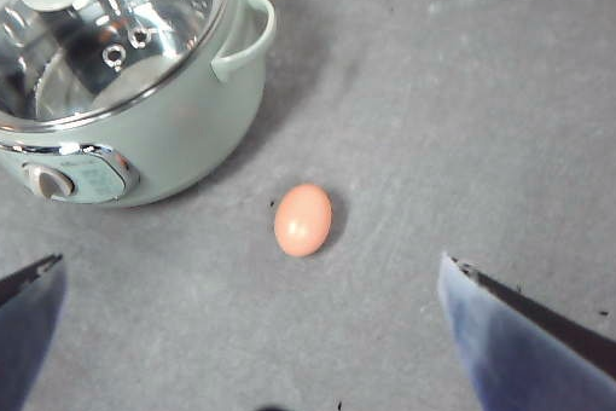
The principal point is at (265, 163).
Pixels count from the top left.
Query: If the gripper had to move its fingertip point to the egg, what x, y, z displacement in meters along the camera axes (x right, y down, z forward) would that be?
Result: (0.026, 0.010, 0.280)
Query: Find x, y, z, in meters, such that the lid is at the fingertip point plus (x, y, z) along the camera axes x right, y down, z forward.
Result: (-0.179, -0.151, 0.380)
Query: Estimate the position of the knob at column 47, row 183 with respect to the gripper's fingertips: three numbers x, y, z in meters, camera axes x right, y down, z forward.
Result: (-0.164, -0.015, 0.284)
